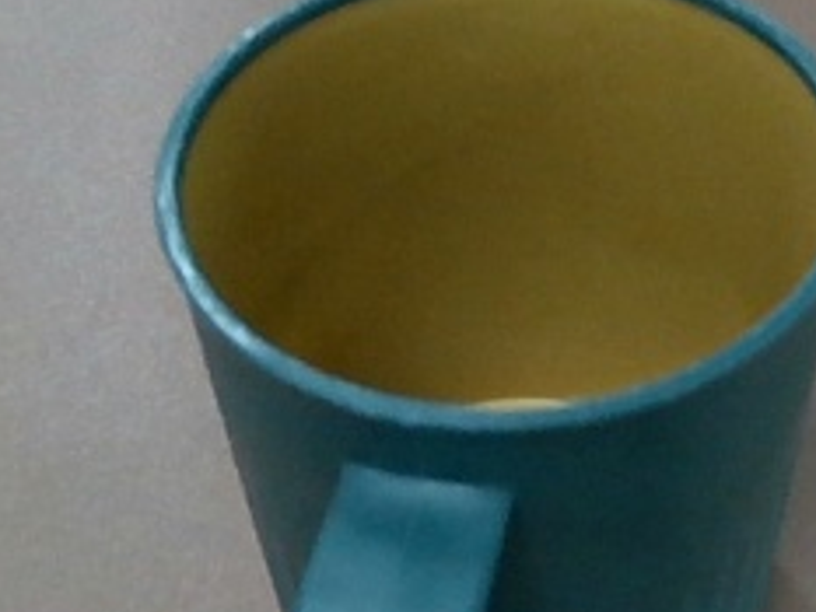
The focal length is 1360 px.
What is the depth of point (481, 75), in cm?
19.0
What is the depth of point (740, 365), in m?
0.133
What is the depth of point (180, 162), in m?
0.149
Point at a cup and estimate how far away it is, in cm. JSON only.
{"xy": [513, 211], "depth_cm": 20.6}
